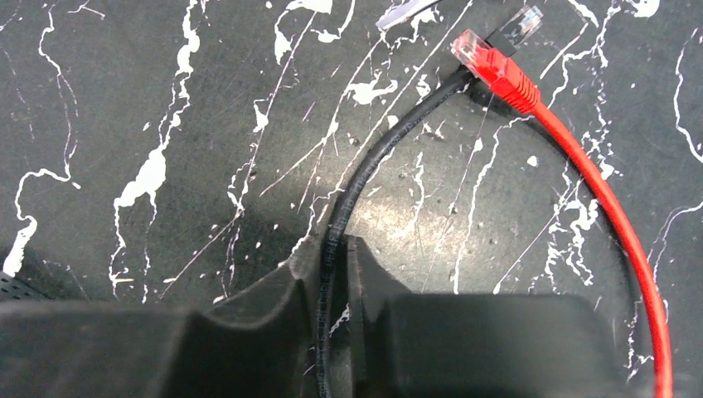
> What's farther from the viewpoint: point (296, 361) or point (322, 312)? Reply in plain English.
I think point (322, 312).
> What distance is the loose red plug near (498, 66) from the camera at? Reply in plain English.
Approximately 142 millimeters.
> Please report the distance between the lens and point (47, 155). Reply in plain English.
Maybe 145 millimeters.
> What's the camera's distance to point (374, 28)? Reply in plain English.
Its depth is about 160 millimeters.
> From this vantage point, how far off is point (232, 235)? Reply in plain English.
Roughly 151 millimeters.
